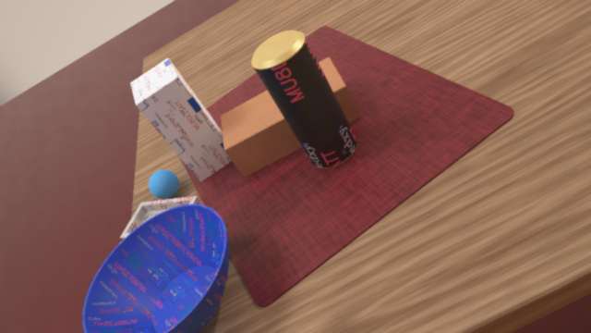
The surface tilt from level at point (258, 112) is 0 degrees.
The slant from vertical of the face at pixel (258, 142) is 0 degrees.
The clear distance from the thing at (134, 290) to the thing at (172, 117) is 10.4 centimetres.
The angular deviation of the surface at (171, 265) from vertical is 39 degrees.
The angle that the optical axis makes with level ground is 36 degrees.
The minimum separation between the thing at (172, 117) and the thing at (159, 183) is 2.1 centimetres.
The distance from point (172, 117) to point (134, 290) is 18.6 centimetres.
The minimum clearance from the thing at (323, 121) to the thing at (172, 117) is 10.8 centimetres.
